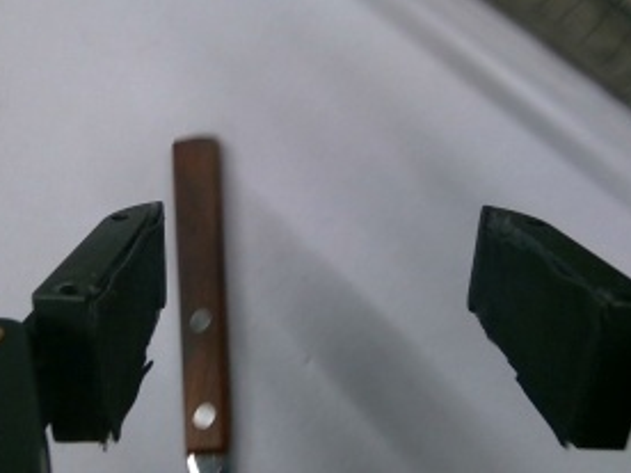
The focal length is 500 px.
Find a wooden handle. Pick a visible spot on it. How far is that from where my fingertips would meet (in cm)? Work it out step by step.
Where the fingertips would meet: at (308, 228), depth ≈ 11.2 cm
Wooden handle: at (193, 151), depth ≈ 16.5 cm
Forward = object depth - fingertip depth = 16.5 - 11.2 = 5.3 cm
Right of the fingertips ≈ -3.4 cm
Down from the fingertips ≈ -2.2 cm
Total distance = √(forward² + right² + down²) = √(5.3² + (-3.4)² + (-2.2)²) = 6.7 cm
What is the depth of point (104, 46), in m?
0.190
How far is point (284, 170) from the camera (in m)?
0.171
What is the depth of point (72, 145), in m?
0.178
